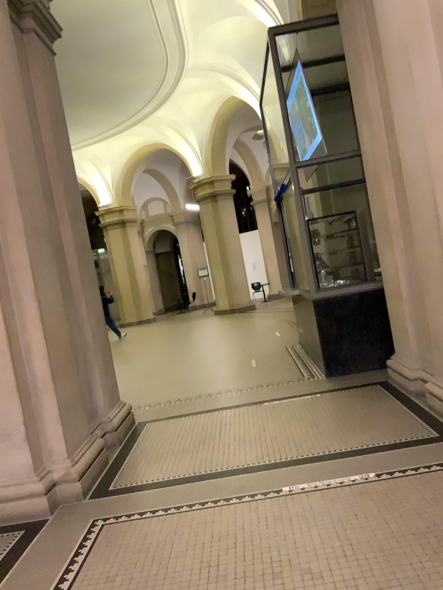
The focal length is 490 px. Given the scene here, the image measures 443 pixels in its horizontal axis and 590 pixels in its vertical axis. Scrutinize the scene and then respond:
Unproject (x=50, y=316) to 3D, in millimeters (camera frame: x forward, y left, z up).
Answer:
(3736, 1289, -207)

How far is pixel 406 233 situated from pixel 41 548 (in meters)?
3.70

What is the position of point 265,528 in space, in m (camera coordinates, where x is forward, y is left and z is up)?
(2.68, -0.24, -1.31)

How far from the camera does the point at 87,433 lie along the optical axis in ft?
13.6

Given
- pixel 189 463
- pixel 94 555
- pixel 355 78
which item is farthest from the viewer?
pixel 355 78

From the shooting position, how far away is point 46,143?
448 centimetres

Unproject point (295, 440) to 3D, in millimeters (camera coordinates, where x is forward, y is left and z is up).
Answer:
(3902, -594, -1204)

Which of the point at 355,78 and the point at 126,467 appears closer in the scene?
the point at 126,467

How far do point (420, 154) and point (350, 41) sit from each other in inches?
63.4

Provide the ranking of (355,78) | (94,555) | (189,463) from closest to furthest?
1. (94,555)
2. (189,463)
3. (355,78)

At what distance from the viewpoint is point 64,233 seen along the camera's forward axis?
4.52 m

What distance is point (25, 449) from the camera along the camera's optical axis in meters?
3.51

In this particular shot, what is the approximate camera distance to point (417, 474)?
9.78 ft

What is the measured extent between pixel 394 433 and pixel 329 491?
94 centimetres

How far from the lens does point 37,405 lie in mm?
3537

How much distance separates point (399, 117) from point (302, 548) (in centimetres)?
308

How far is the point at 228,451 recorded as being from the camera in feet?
12.8

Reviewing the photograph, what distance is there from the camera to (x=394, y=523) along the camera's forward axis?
2.51m

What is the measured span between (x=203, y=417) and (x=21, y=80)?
3427 millimetres

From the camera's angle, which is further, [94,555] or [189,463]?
[189,463]

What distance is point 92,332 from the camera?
15.6ft

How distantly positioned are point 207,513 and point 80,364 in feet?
6.32
